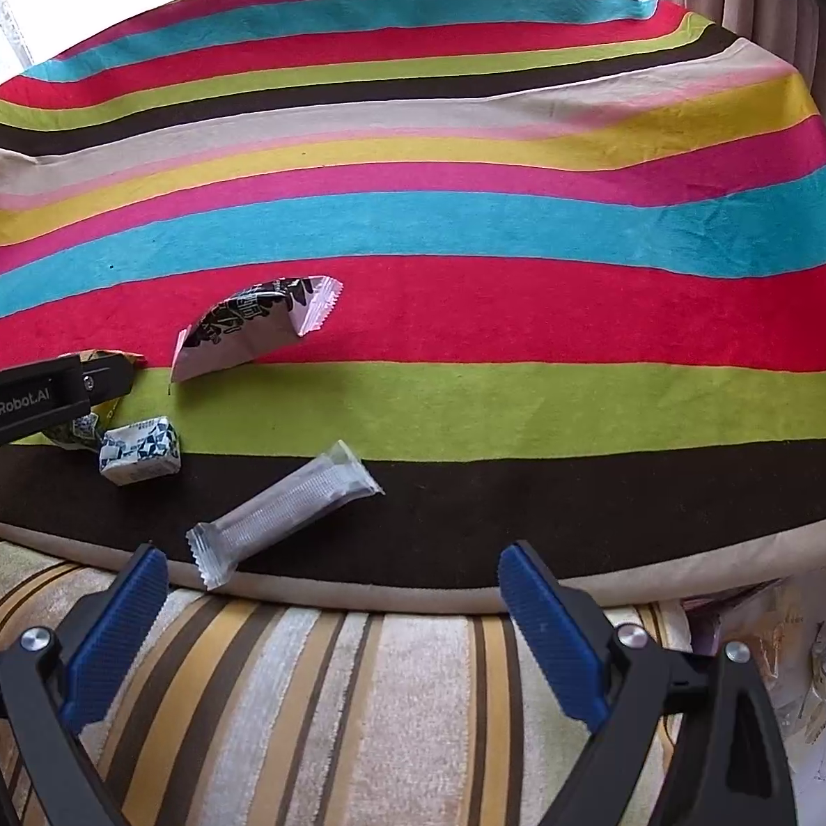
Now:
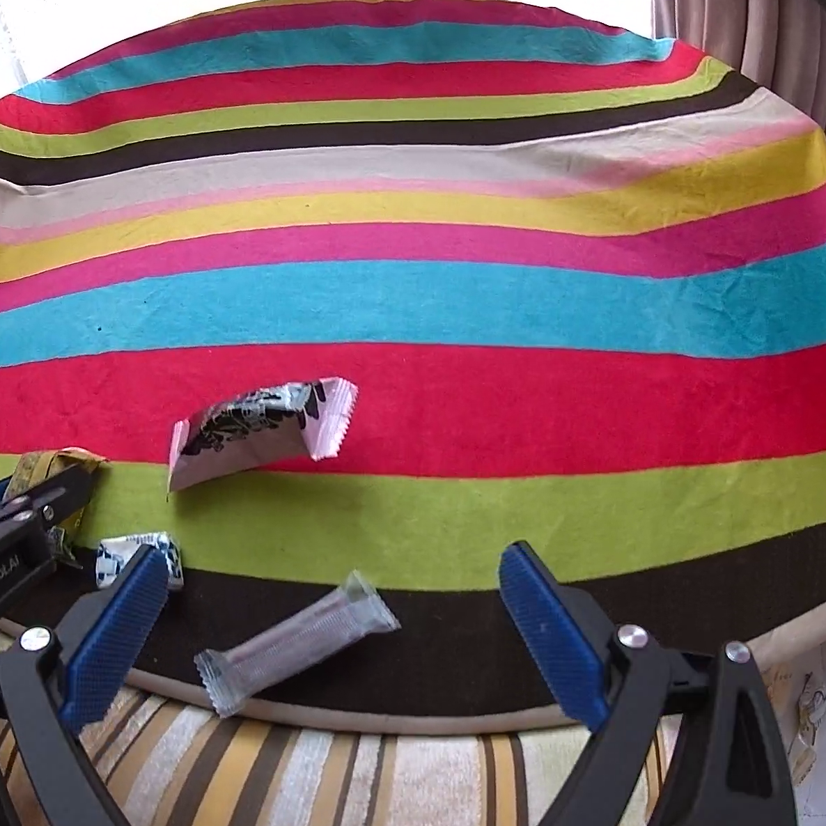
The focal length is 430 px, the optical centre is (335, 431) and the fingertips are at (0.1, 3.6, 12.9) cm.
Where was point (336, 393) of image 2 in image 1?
[322, 286]
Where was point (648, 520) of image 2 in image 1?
[631, 408]
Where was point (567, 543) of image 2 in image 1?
[547, 422]
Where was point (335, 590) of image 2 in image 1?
[319, 456]
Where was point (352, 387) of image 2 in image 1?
[337, 283]
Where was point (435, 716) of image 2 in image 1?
[422, 588]
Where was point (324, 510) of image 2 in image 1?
[312, 392]
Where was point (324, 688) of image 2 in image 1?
[310, 557]
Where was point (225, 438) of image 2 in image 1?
[222, 330]
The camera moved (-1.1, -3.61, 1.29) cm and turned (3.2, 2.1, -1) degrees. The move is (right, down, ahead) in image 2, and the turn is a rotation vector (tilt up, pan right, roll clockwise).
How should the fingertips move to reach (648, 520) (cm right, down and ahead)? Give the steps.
In image 1: (631, 408)
Lens distortion: too large to triangulate
Depth by eye ≈ 14.1 cm
Right of the camera ≈ 13.0 cm
Down from the camera ≈ 3.7 cm
From the fingertips = (right, down, depth) - fingertips = (13.0, 3.7, 14.1) - (0.1, 3.6, 12.9) = (12.9, 0.1, 1.2) cm
Between the fingers? no
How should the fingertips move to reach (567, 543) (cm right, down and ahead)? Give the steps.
In image 1: (547, 422)
Lens distortion: too large to triangulate
Depth by eye ≈ 14.3 cm
Right of the camera ≈ 8.9 cm
Down from the camera ≈ 4.3 cm
From the fingertips = (right, down, depth) - fingertips = (8.9, 4.3, 14.3) - (0.1, 3.6, 12.9) = (8.8, 0.7, 1.4) cm
Between the fingers? no
